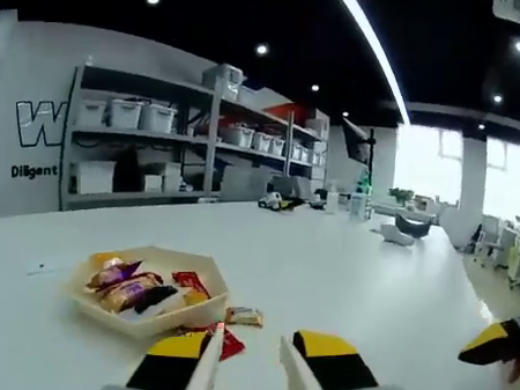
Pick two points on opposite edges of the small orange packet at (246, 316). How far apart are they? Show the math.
Actual size ≈ 4.0 cm
Edge pixels: (225, 314), (262, 318)
Apparent size = √((262 − 225)² + (318 − 314)²) = 37 px
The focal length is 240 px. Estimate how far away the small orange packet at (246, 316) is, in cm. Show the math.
Depth = focal length × actual size / apparent size = 240 × 4.0 / 37 = 25.9 cm
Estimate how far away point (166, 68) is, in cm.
240.2
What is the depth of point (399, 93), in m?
2.875
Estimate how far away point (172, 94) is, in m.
2.279
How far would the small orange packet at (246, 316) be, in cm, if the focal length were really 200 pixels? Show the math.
Depth = focal length × actual size / apparent size = 200 × 4.0 / 37 = 21.6 cm
